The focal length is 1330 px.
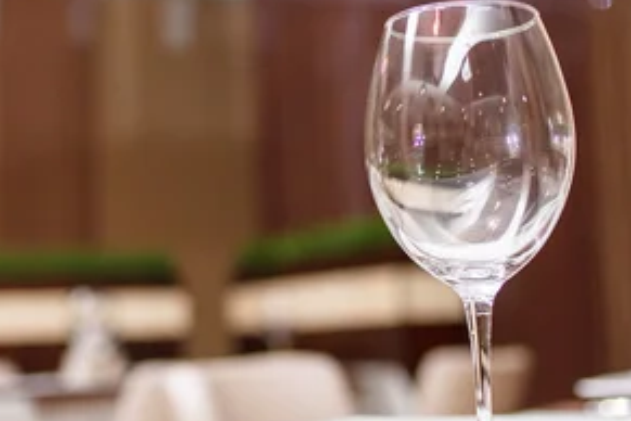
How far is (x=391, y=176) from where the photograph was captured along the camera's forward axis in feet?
2.01

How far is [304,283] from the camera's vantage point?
6117mm

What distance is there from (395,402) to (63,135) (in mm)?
3284

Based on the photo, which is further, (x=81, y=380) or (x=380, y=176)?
(x=81, y=380)

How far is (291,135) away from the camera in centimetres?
718

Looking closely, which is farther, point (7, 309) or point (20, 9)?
point (20, 9)

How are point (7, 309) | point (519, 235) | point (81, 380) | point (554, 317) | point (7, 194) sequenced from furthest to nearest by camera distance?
1. point (7, 194)
2. point (7, 309)
3. point (554, 317)
4. point (81, 380)
5. point (519, 235)

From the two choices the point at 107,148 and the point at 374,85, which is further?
the point at 107,148

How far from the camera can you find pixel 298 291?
6234 millimetres

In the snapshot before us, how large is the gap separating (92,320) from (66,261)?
208 centimetres

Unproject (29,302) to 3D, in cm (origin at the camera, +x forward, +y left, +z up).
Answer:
(595, 128, -41)

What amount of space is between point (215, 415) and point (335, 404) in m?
0.16

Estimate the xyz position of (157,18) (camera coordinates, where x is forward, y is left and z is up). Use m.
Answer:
(7.79, 0.93, 1.13)

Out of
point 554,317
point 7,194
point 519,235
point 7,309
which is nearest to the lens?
point 519,235

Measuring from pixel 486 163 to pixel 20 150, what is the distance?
22.4ft

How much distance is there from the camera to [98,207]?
295 inches

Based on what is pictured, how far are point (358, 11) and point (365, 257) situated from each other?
1420 millimetres

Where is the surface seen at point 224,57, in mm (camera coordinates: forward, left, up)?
(7950, 544, 914)

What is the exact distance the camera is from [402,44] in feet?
2.04

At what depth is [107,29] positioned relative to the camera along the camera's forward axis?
761 centimetres

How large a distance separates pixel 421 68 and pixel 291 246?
5.79m

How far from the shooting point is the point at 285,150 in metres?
7.28

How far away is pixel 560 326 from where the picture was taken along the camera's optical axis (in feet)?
14.7
